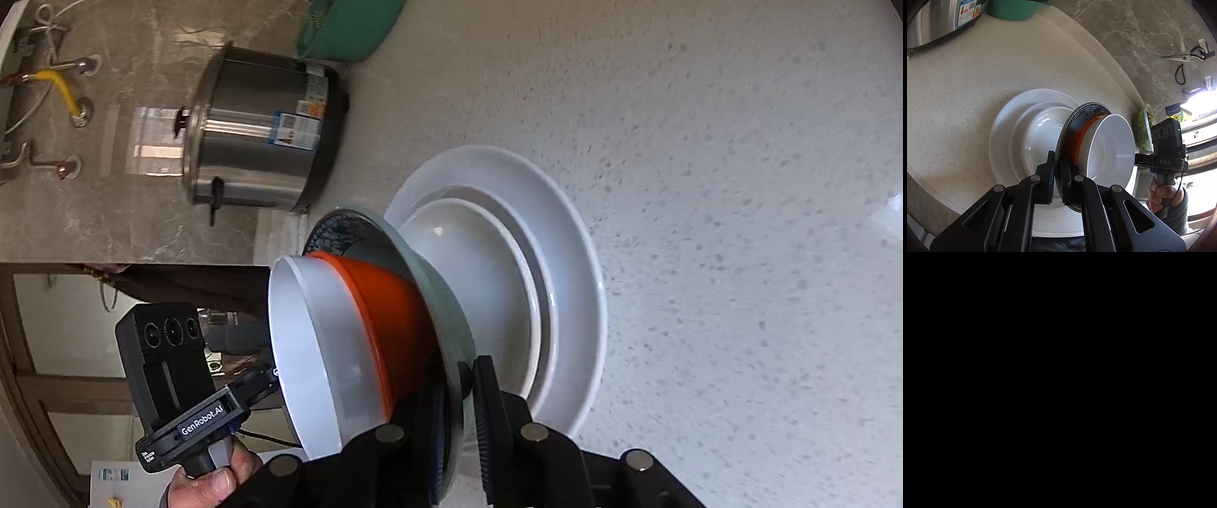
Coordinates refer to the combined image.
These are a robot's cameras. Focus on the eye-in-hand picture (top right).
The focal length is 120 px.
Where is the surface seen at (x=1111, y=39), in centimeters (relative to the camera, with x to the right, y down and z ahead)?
(21.9, -37.5, 35.9)

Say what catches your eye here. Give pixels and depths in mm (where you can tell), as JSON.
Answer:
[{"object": "speckled countertop", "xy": [955, 87]}, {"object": "white bowl", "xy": [1110, 147], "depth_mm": 171}, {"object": "orange bowl", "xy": [1081, 135]}]

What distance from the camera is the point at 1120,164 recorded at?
0.167 metres

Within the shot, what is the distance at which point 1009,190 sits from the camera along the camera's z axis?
7.0 cm

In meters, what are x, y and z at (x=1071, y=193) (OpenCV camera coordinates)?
(0.007, 0.044, 0.072)

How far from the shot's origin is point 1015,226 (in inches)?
1.50

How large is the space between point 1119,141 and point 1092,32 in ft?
1.509

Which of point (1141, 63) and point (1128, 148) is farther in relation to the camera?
point (1141, 63)

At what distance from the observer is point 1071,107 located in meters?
0.238

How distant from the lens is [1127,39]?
0.327 metres

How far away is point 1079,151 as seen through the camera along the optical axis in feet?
0.364

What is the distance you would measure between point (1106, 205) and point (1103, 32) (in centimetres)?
55.0

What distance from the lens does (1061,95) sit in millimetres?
234

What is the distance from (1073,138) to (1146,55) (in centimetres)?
54.6

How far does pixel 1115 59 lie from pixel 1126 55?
0.056m

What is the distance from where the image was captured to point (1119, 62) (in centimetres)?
43.9

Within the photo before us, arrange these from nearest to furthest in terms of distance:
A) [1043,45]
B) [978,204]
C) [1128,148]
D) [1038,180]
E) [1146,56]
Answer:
[978,204], [1038,180], [1128,148], [1043,45], [1146,56]

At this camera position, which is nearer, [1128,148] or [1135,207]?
[1135,207]
